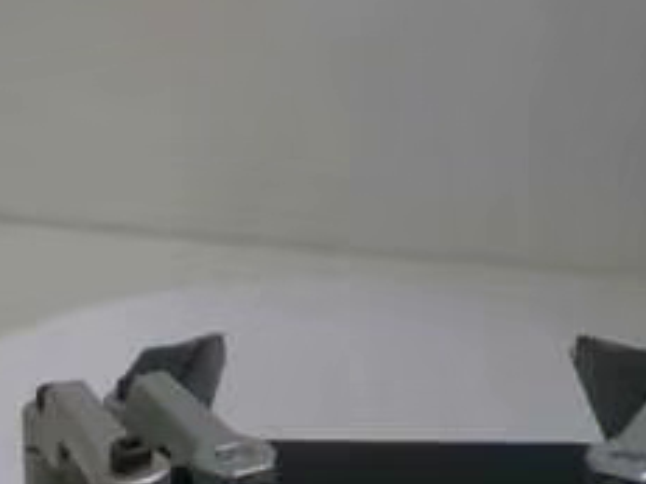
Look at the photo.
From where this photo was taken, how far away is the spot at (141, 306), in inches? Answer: 17.3 inches or so.
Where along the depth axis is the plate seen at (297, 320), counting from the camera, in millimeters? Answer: Maybe 457 millimeters.
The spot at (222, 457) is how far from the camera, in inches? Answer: Around 6.0 inches.
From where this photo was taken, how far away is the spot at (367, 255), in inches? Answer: Roughly 24.6 inches.
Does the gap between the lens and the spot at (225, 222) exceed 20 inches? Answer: Yes
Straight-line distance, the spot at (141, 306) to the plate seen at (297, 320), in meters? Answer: 0.076 meters or so.
